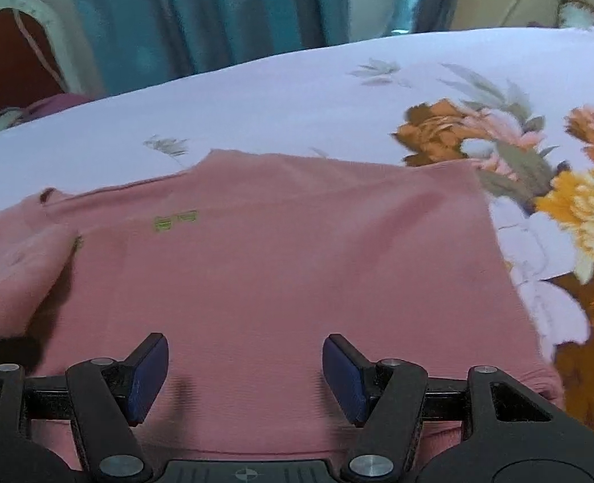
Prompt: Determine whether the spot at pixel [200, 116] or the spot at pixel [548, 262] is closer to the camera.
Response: spot at pixel [548, 262]

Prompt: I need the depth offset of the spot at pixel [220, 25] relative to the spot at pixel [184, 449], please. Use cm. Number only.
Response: 100.3

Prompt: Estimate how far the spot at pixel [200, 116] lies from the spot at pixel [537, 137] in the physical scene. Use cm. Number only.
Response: 32.0

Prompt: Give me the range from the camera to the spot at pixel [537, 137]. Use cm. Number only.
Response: 30.9

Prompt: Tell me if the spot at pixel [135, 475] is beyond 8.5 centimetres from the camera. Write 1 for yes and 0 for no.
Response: 0

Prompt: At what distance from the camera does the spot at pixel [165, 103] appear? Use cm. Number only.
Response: 45.3

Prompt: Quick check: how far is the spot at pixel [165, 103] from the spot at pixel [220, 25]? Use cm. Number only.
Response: 87.8

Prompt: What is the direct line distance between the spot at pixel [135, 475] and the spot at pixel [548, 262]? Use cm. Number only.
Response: 24.4

